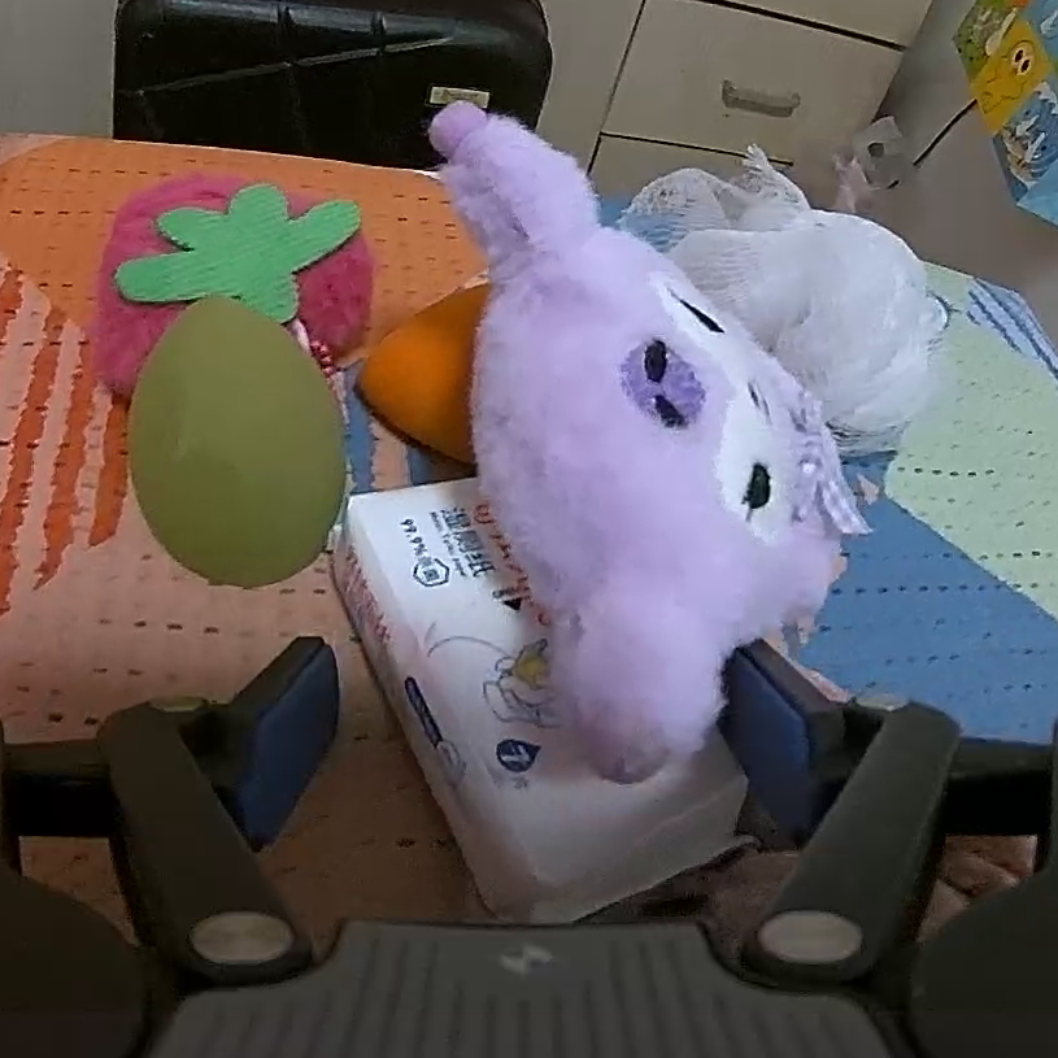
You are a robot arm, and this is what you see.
how far is the white tissue pack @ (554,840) from the camera along each axis (x forward, y left, z up)? give three numbers in centimetres.
=> 12.9, -0.5, -5.8
How is the purple plush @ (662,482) positioned relative to the camera? Give its x, y, z in centimetres, where the axes are x forward, y left, z up.
=> 12.8, -1.9, -0.7
